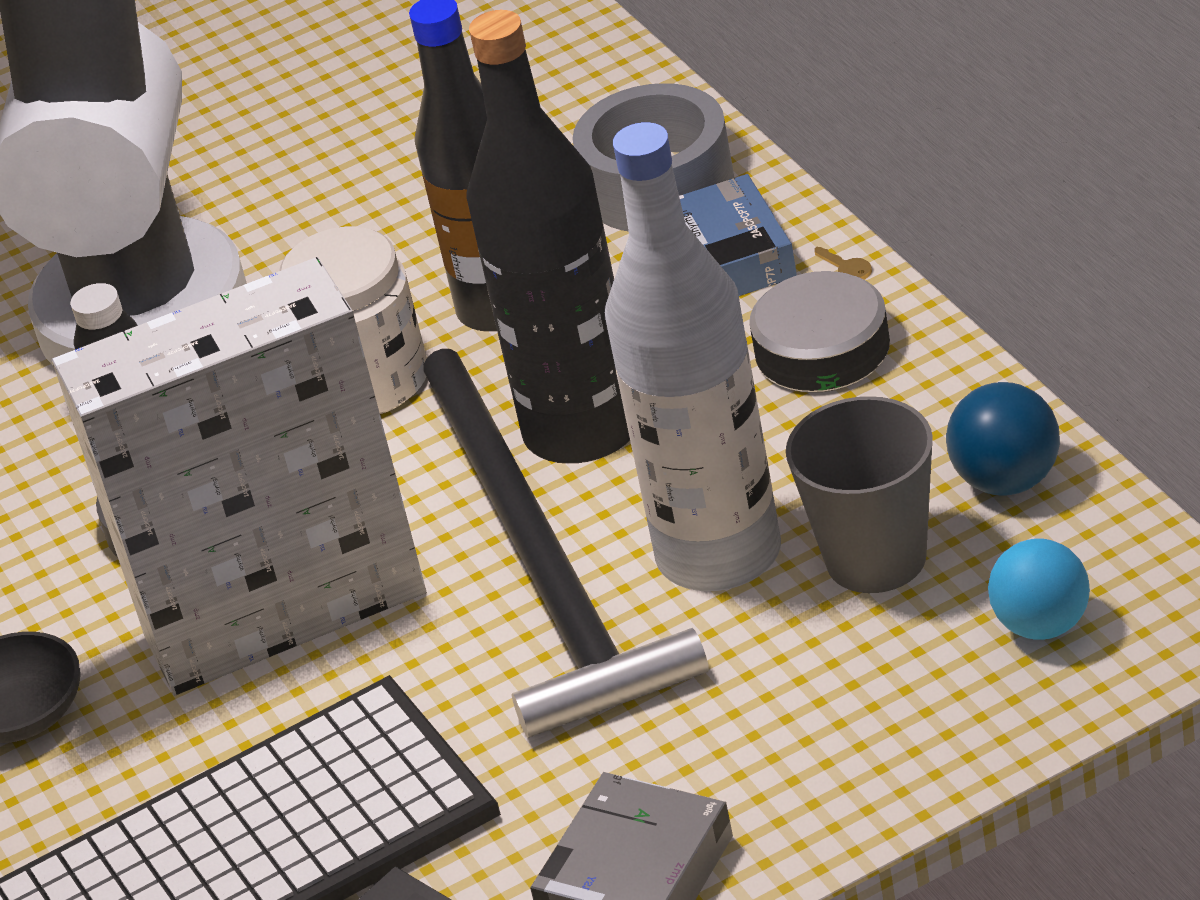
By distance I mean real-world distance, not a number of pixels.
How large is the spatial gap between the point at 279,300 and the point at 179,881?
0.329 metres

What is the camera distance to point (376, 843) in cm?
197.9

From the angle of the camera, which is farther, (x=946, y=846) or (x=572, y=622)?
(x=572, y=622)

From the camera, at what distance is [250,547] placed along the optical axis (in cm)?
207.9

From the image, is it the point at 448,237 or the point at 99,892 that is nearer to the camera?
the point at 99,892

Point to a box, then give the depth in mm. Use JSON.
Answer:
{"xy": [243, 473], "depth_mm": 2047}

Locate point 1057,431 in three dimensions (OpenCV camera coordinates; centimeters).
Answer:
(26.8, -1.1, 211.1)

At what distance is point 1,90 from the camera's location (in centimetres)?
264.6

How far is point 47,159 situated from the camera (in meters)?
2.249

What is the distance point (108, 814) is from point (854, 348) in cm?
53.7

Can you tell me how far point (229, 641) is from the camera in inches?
83.17

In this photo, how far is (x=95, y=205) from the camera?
7.451 ft

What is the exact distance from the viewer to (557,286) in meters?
2.133

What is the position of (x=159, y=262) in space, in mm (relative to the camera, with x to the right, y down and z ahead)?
(-286, -122, 2338)

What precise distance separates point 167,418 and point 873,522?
40.2 centimetres

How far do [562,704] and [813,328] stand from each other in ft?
1.084

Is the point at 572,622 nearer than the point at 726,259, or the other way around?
the point at 572,622

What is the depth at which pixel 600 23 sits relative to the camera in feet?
8.481
